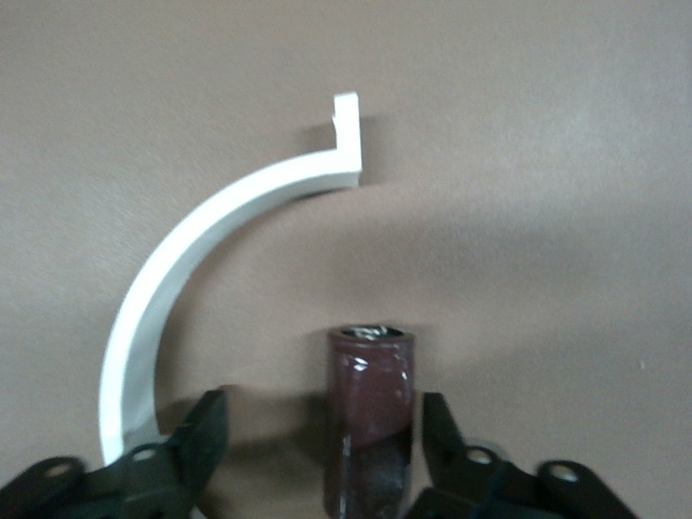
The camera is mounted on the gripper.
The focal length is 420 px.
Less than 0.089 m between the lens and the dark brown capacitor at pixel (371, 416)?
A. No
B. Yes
A
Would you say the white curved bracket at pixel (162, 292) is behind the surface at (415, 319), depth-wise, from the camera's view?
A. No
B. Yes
A
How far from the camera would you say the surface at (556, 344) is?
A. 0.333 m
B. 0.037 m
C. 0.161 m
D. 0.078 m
C
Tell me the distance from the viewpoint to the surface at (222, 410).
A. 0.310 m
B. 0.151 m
B
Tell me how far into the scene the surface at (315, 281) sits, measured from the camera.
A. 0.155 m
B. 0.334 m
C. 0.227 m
A
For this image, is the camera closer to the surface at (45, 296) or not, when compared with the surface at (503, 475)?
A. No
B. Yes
A
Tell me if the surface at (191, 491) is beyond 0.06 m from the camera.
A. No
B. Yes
B
